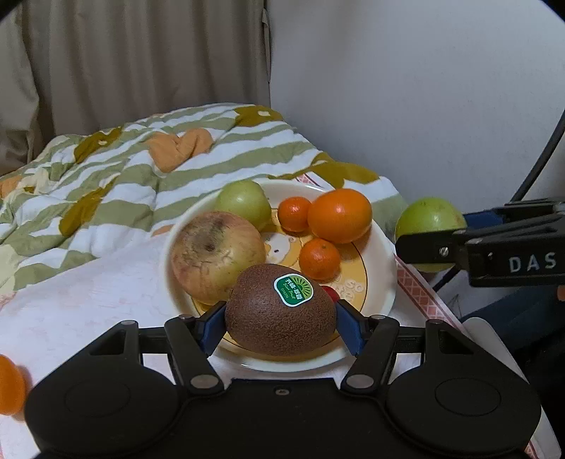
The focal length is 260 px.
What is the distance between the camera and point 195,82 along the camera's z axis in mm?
1070

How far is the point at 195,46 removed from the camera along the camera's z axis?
924 millimetres

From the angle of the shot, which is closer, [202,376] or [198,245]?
[202,376]

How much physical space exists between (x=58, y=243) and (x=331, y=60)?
999mm

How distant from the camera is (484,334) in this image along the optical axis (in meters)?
0.168

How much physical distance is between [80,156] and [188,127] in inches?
17.33

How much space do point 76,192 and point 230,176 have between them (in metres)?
0.477

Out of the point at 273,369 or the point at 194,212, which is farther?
the point at 194,212

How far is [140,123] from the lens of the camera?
0.899 meters

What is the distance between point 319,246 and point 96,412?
0.201 m

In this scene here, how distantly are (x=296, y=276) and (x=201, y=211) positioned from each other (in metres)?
0.150

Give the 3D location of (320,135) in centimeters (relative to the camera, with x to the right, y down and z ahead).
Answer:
(14.5, -43.6, 97.5)

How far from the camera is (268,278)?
0.443 ft

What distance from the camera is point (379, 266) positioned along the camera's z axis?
226 millimetres

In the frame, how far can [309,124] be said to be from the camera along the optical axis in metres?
1.009

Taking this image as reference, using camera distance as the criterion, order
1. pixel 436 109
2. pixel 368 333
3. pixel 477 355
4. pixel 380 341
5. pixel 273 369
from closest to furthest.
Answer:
1. pixel 477 355
2. pixel 380 341
3. pixel 368 333
4. pixel 273 369
5. pixel 436 109

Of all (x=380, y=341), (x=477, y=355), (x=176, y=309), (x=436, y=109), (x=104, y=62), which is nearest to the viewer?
(x=477, y=355)

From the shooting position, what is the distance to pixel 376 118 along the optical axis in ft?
2.327

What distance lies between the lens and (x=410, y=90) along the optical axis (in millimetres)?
559

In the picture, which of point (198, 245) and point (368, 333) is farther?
point (198, 245)

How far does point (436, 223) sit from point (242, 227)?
0.131 meters

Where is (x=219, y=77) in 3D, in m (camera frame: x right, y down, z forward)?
(-0.323, -0.862, 1.122)

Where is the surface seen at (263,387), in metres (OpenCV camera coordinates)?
(-0.005, 0.036, 0.061)
